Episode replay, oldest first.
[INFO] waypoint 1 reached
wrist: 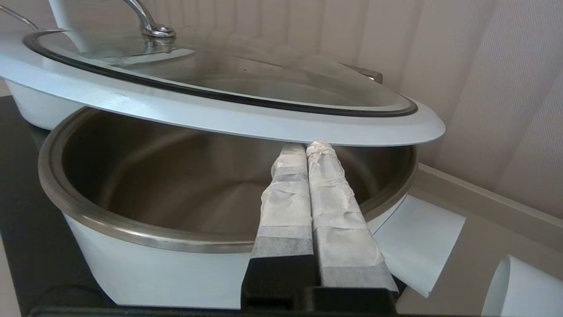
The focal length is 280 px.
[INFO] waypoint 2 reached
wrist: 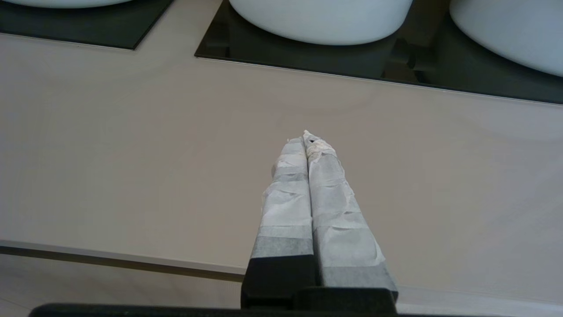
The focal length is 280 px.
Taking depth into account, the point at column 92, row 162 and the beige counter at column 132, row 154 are 3.7 centimetres apart.
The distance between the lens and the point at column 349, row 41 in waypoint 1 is 42.6 centimetres.
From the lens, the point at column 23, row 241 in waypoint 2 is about 22.4 centimetres away.
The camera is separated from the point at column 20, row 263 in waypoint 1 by 24.9 centimetres.
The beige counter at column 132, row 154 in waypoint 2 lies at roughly 27.9 centimetres from the camera.
